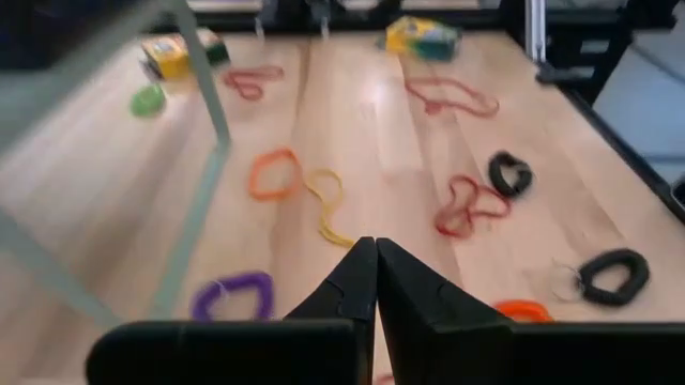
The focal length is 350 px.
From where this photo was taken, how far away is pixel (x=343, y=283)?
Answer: around 7.3 centimeters
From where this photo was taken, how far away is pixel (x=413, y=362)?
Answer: around 6.6 centimeters
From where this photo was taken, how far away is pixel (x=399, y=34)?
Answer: around 51.2 centimeters
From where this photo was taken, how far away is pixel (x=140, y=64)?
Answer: around 50.2 centimeters
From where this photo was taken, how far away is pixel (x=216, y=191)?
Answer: around 31.1 centimeters
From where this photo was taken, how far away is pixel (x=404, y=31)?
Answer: around 51.5 centimeters
